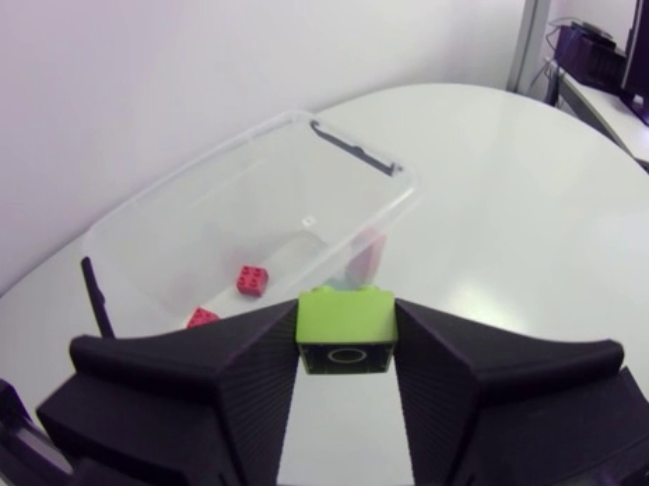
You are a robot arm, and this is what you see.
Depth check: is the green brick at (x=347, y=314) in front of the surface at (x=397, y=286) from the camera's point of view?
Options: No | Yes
Yes

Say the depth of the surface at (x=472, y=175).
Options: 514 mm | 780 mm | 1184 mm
514 mm

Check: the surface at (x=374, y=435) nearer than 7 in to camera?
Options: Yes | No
No

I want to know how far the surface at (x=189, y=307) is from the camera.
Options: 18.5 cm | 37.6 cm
37.6 cm

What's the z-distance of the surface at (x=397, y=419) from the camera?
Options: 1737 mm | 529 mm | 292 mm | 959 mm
292 mm

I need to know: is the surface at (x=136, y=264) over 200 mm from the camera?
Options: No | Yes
Yes

